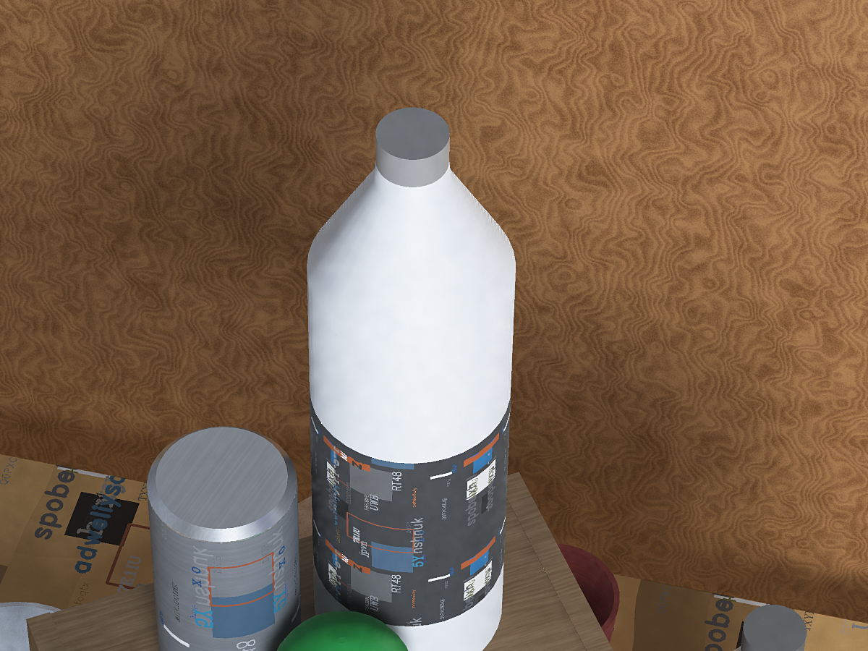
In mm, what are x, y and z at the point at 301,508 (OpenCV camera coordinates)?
(-77, 106, 2126)

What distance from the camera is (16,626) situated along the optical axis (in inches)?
81.95

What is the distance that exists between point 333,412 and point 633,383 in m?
0.560

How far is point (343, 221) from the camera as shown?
59.84 inches

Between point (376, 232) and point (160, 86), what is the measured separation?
540 millimetres

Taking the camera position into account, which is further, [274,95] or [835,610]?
[835,610]

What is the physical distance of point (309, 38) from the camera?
1.964 meters

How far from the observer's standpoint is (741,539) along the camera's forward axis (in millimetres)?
2186

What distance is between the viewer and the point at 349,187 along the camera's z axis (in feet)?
6.699

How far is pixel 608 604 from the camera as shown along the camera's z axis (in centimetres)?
201.4

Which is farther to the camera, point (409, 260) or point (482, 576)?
point (482, 576)

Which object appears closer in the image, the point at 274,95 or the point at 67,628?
the point at 67,628

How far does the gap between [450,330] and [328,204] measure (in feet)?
1.802

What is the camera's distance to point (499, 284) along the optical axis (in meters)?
1.527

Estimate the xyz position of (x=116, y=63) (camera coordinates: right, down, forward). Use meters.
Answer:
(-0.174, -0.144, 2.013)

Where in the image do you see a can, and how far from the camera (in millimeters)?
[224,542], 1589 millimeters

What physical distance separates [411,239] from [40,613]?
0.648 m

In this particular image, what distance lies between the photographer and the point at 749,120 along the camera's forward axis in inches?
76.02
